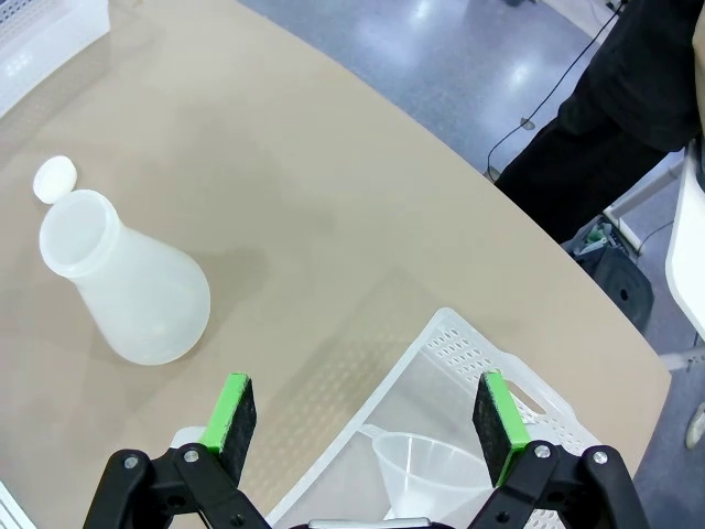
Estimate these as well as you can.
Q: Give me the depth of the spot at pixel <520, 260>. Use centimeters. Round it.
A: I'd estimate 41 centimeters.
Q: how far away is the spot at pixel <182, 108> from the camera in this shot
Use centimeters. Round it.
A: Roughly 39 centimeters from the viewpoint.
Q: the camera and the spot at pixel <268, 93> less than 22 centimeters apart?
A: No.
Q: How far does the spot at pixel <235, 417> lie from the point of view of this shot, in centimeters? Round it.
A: Estimated at 12 centimeters.
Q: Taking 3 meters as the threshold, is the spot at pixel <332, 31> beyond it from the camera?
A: No.
